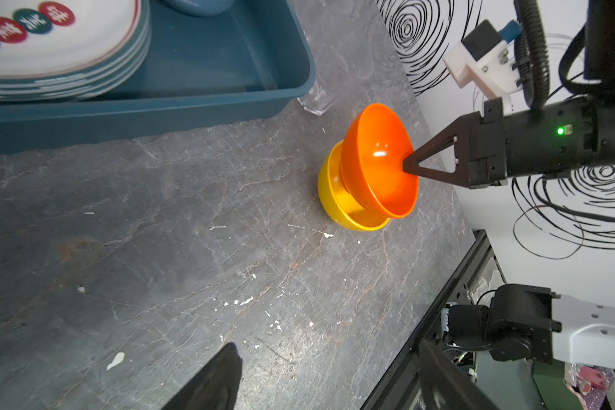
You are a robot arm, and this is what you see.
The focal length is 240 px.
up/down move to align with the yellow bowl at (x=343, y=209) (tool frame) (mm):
down 24
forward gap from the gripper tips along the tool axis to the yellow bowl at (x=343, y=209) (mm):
178
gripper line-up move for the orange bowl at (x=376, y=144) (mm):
right 58, up 32
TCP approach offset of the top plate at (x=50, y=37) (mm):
147
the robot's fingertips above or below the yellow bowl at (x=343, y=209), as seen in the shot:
below
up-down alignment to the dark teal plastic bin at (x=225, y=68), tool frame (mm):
up 107
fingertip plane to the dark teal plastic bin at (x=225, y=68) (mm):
261
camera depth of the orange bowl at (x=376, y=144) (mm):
284
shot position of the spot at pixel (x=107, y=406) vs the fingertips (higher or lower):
lower
